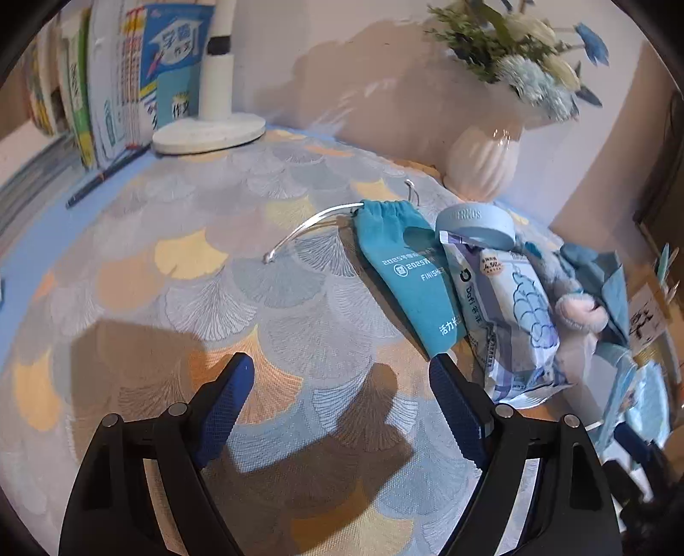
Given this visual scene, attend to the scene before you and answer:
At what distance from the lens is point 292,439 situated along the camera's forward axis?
10.0 centimetres

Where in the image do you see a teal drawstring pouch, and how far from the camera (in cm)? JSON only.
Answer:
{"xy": [406, 273], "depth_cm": 15.7}

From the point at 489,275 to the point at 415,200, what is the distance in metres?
0.137

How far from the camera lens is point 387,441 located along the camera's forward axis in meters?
0.108

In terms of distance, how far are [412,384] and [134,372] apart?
144 mm

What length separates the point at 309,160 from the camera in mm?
247

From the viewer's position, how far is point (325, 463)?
0.315ft

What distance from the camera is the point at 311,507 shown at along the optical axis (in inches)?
3.20

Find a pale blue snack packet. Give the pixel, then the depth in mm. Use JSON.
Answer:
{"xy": [513, 316], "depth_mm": 121}

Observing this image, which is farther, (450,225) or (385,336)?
(450,225)

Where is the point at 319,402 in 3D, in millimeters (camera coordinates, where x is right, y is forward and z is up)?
(-10, 113, -54)

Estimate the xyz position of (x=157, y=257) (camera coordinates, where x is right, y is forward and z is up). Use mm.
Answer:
(-116, 138, 18)

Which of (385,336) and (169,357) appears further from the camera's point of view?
(385,336)

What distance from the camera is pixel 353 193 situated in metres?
0.225

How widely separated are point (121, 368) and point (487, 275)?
0.684 ft

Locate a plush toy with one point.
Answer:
(577,307)

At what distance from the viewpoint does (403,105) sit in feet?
0.946

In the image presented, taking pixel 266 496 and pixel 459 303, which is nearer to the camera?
pixel 266 496

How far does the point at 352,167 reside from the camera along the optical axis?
25.5 centimetres

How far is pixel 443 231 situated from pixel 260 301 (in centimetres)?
12.6
